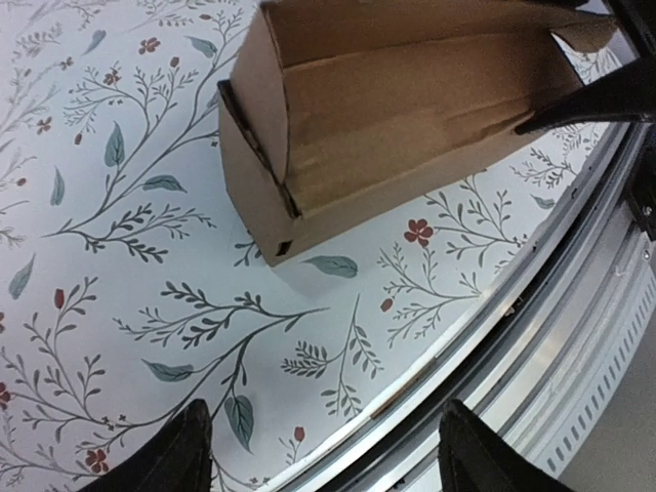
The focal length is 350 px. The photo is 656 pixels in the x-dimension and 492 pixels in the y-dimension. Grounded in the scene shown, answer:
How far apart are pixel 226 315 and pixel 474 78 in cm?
16.1

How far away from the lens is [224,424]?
0.163 metres

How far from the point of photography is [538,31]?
0.419ft

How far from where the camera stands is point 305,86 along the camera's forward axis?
0.300 feet

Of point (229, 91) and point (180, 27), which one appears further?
point (180, 27)

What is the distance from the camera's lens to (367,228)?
0.665 ft

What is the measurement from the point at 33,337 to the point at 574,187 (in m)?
0.414

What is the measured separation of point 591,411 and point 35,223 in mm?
427

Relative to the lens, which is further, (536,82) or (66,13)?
(66,13)

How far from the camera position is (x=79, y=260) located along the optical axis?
0.166 m

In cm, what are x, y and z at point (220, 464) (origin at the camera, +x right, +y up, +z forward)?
(-5.7, -12.1, 15.7)

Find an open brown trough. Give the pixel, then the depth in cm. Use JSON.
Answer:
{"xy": [410, 133], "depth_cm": 10.4}

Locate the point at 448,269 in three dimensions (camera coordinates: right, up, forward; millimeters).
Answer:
(76, -17, 207)

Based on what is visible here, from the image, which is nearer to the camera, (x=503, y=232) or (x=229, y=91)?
(x=229, y=91)

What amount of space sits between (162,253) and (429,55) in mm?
161

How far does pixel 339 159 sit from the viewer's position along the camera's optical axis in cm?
9.6

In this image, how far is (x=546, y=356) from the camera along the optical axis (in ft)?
0.684

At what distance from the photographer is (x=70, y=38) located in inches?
7.59
